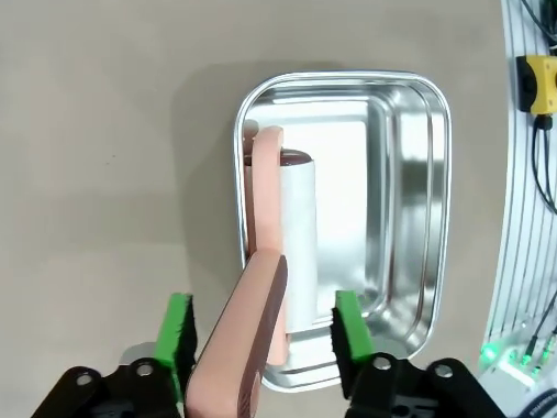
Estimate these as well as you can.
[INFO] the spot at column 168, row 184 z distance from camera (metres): 0.233
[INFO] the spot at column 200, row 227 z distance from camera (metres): 0.244
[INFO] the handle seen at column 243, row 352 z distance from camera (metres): 0.119
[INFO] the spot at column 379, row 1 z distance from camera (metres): 0.241
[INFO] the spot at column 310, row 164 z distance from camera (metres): 0.209
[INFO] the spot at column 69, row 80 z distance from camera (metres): 0.201
